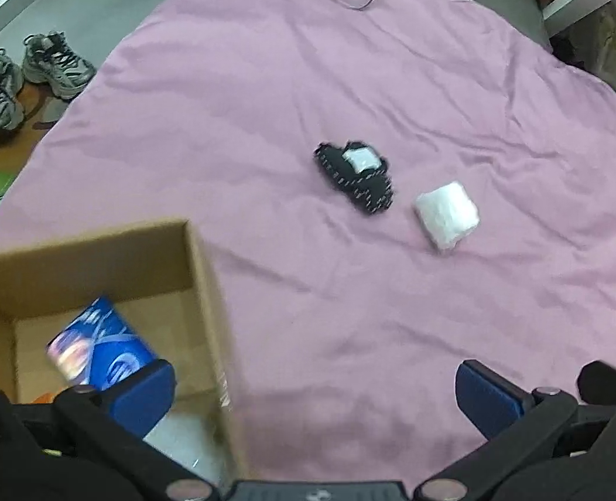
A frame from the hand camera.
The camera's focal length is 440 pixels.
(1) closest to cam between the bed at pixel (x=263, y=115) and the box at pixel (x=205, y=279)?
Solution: the box
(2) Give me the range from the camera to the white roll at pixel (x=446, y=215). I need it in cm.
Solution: 32 centimeters
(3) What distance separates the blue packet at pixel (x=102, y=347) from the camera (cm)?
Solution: 24 centimeters
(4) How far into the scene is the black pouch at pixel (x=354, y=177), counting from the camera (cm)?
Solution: 33 centimeters
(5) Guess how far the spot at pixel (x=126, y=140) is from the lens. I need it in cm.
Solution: 33 centimeters
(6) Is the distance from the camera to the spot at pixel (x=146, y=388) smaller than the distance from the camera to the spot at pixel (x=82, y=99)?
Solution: yes
